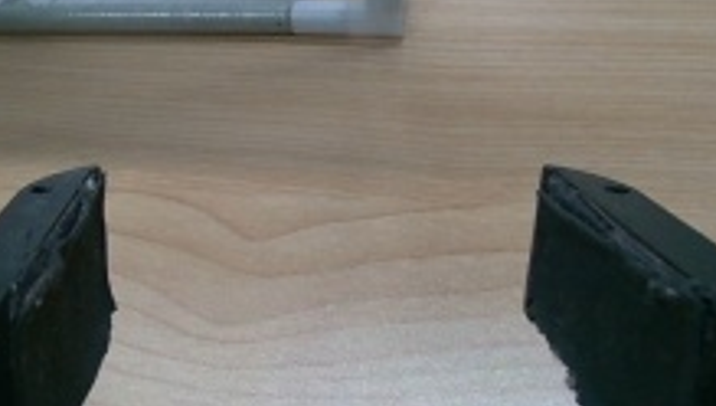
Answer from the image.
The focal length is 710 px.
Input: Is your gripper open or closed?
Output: It's open
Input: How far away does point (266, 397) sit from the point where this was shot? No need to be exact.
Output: 0.16 m
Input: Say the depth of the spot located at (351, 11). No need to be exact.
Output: 0.22 m
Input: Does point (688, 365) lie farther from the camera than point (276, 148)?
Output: no
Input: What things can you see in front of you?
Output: Two black gripper fingers, a wood-grain surface, a greyish long object
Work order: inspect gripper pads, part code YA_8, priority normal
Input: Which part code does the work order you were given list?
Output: YA_8
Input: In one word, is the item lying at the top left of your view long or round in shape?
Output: Long
